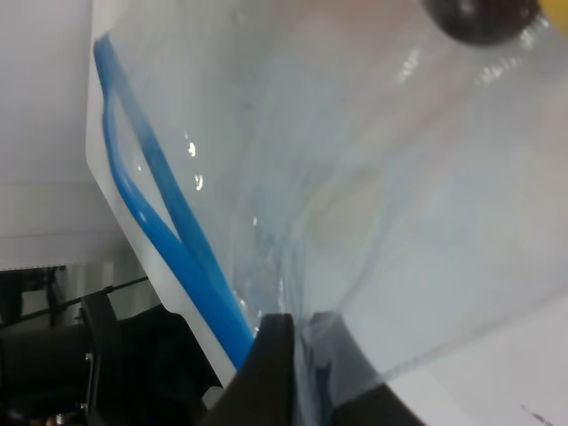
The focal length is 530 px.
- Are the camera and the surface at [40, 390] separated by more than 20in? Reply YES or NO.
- YES
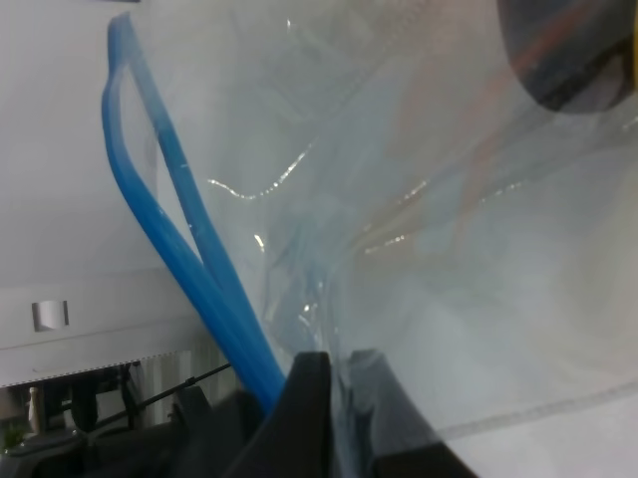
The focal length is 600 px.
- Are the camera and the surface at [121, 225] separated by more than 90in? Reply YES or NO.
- NO
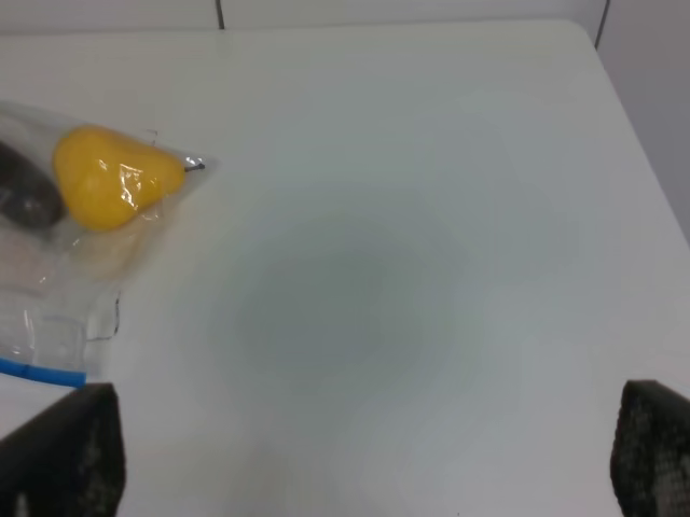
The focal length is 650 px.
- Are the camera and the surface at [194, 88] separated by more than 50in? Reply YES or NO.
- NO
